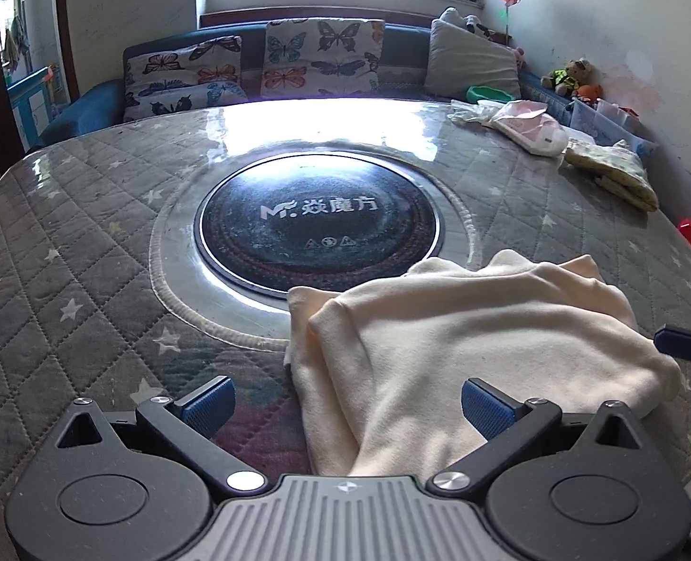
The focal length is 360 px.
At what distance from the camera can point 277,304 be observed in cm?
25.4

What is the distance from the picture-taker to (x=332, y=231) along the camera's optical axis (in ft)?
1.03

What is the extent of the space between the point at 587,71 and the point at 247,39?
1871 millimetres

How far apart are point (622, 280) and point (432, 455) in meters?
0.31

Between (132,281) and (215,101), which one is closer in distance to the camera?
(132,281)

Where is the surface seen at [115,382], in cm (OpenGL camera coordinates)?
(-15.5, -6.7, -19.3)

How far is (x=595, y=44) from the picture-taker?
4.156 feet

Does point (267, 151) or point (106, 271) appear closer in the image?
point (106, 271)

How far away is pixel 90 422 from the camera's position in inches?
2.88

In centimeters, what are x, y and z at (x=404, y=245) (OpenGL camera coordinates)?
(5.2, 3.1, -30.7)

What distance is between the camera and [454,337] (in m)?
0.21

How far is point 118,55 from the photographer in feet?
4.46

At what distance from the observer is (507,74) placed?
167.3 cm

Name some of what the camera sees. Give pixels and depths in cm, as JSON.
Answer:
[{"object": "dark round hob", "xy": [318, 227], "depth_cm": 31.8}, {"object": "desk", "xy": [86, 255], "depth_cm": 27.4}]

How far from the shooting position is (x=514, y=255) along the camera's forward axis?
29.0 centimetres

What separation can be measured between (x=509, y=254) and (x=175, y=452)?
29.7 centimetres

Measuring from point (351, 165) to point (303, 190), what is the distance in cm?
8.1
